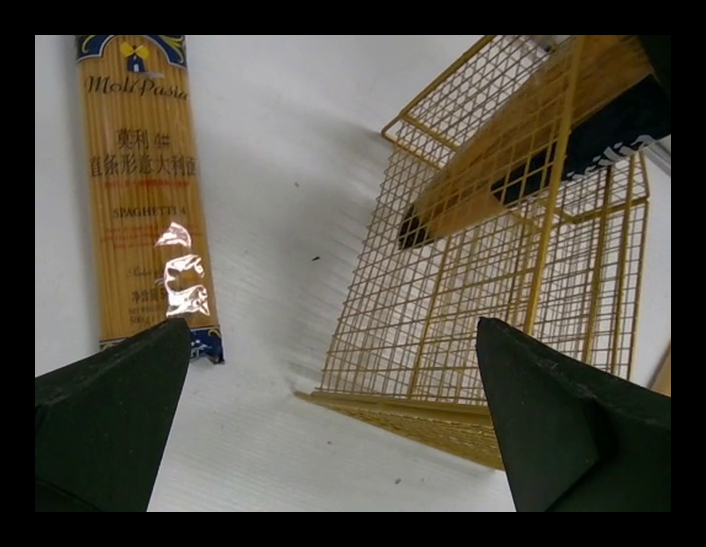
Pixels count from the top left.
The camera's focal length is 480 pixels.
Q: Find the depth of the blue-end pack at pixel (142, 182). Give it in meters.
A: 0.318
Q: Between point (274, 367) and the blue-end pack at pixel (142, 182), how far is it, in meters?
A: 0.161
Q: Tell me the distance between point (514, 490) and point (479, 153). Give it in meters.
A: 0.225
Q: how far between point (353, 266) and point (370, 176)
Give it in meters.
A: 0.086
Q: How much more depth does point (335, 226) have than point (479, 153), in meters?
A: 0.109
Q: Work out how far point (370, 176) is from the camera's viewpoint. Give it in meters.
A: 0.434
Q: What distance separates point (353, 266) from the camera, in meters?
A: 0.410
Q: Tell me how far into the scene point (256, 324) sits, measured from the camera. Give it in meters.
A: 0.364
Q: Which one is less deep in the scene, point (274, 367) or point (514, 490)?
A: point (514, 490)
